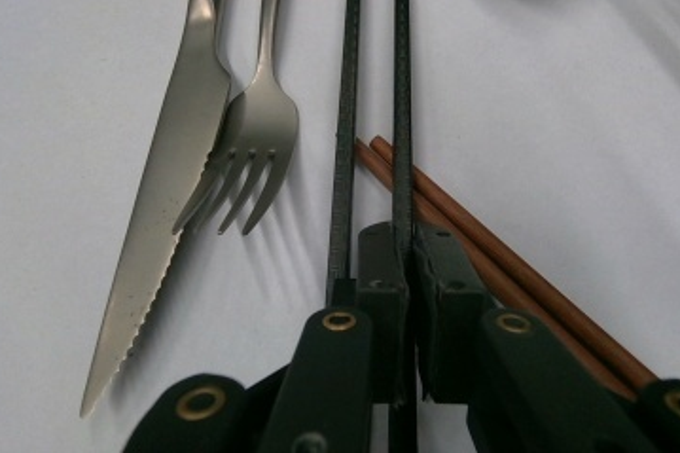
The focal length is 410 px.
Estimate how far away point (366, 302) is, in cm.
7.3
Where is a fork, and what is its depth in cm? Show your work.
Pixel: (256, 137)
Opposite edges: (226, 114), (295, 141)
Span in pixels = sqrt((295 - 226)^2 + (141 - 114)^2) = 74 px
True span: about 2.2 cm
Depth = focal length * true span / span in pixels = 410 * 2.2 / 74 = 12.2 cm
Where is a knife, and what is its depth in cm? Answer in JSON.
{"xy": [192, 107], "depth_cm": 12.1}
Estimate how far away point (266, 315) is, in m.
0.105
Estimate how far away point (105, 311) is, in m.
0.100
